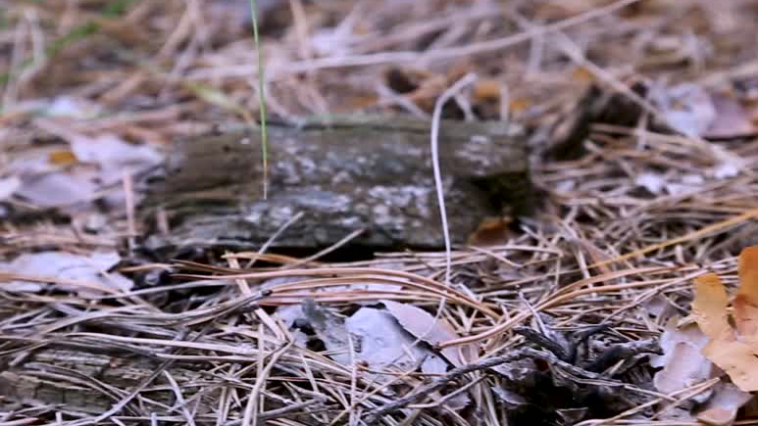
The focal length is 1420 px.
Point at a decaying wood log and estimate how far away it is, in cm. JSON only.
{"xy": [338, 186], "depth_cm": 49.1}
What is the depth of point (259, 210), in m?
0.485
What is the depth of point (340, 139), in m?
0.508
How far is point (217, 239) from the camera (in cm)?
47.7
